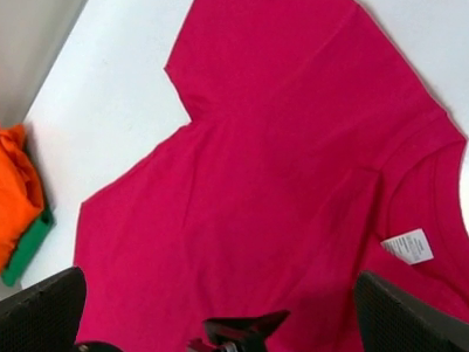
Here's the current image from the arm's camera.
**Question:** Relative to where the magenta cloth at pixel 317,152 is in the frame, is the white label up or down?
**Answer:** Down.

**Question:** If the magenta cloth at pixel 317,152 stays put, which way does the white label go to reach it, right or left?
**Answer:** Left.

